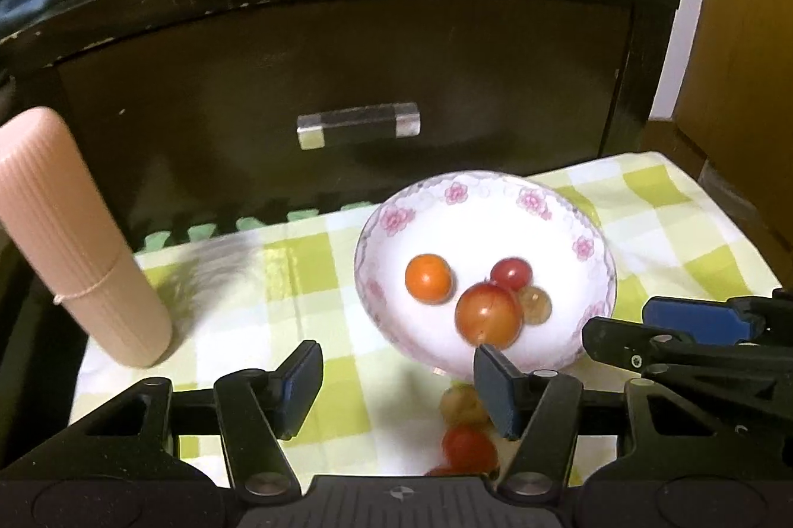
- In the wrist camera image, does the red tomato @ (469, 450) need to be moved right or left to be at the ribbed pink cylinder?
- Left.
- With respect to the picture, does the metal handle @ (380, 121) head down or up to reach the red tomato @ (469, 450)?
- Down.
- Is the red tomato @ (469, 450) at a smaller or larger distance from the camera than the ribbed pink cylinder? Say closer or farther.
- Farther.
